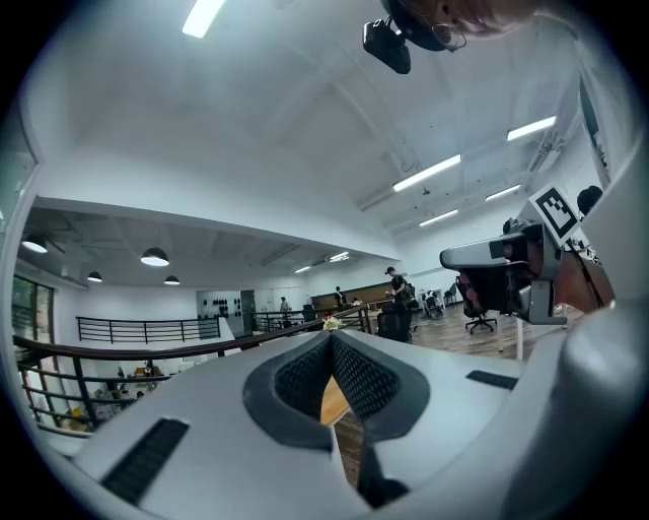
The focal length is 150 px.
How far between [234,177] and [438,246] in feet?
21.784

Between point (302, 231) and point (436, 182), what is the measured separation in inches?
157.96

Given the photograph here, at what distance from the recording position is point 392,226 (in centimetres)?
551.6

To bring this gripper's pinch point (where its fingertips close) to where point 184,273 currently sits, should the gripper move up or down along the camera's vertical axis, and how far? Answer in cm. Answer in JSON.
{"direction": "down", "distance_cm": 58.3}

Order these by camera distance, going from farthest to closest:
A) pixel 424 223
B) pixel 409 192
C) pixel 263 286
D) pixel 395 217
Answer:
pixel 263 286, pixel 395 217, pixel 424 223, pixel 409 192

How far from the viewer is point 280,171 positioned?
2.381 metres

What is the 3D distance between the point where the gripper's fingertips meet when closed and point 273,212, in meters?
2.146

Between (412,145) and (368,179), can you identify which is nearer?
(412,145)

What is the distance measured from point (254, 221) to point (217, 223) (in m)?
0.430

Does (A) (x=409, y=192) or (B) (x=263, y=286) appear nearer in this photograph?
(A) (x=409, y=192)

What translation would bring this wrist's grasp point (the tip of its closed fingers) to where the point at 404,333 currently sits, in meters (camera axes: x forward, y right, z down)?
(1.750, 1.054, 0.989)

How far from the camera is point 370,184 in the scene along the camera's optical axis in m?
3.613

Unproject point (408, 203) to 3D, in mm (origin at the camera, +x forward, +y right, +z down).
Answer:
(4462, 2615, -1748)

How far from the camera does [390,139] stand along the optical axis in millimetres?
2385

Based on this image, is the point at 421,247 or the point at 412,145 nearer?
the point at 412,145

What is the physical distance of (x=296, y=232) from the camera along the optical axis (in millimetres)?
2223

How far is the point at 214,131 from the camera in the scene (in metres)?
1.565

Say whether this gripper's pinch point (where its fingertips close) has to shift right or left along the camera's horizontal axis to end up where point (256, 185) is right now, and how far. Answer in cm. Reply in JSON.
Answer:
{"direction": "left", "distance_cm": 99.6}

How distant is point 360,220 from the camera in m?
4.127

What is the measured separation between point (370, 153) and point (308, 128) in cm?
134.2

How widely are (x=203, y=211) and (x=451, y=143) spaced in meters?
4.547

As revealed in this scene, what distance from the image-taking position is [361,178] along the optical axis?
11.088 ft

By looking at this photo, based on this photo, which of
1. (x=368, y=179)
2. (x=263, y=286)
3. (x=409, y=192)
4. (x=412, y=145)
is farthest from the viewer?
(x=263, y=286)

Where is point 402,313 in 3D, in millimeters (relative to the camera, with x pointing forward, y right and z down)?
(2013, 1082, 798)

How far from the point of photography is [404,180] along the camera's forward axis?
2318 millimetres

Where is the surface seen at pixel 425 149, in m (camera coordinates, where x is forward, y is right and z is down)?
(2.536, 2.095, -2.301)

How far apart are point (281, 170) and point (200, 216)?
166.0 cm
